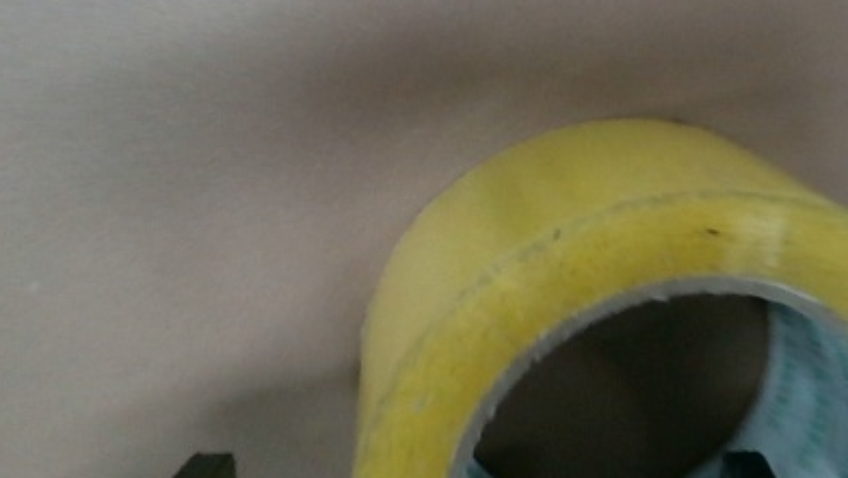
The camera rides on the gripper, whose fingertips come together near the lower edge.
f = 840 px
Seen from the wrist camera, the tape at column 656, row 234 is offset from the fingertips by 0.03 meters right.
